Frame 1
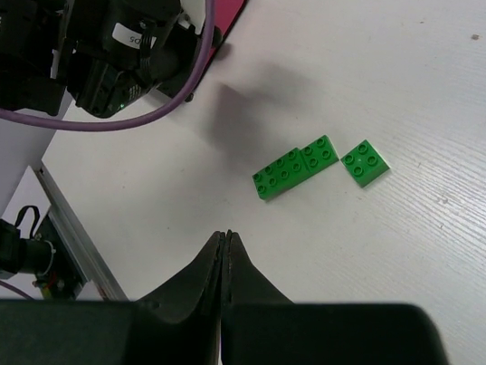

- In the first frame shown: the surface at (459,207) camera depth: 11.8 inches
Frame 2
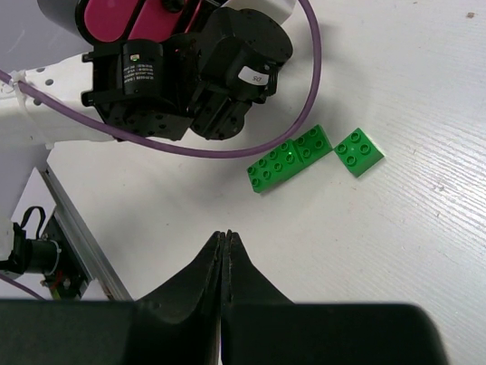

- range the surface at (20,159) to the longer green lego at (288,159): 29.3 inches
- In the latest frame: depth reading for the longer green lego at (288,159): 14.9 inches
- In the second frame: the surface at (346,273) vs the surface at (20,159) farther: The surface at (20,159)
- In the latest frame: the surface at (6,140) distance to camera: 12.6 inches
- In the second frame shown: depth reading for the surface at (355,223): 13.2 inches
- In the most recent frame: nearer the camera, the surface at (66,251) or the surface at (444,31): The surface at (444,31)
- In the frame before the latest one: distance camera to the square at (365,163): 13.4 inches
